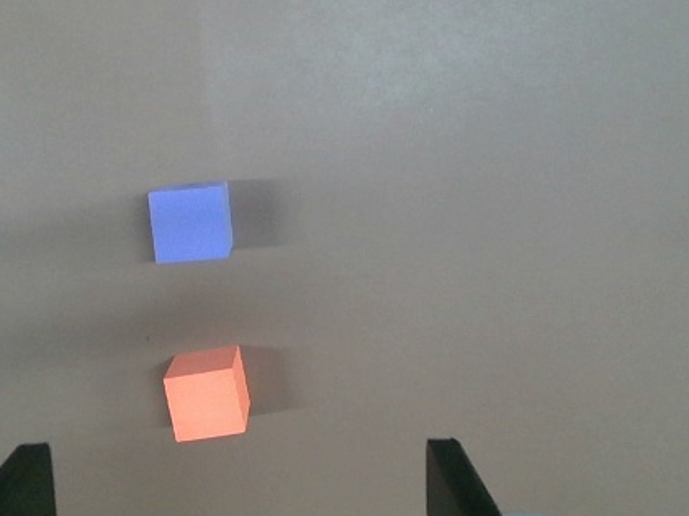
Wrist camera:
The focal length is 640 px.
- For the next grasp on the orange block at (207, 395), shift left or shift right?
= left
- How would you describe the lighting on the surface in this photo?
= The lighting is fairly soft and dim, with a paler sheen toward the top of the surface.
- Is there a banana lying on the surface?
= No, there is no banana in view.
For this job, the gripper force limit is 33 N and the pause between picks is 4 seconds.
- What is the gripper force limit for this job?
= The gripper force limit is 33 N.
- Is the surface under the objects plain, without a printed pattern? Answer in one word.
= Yes
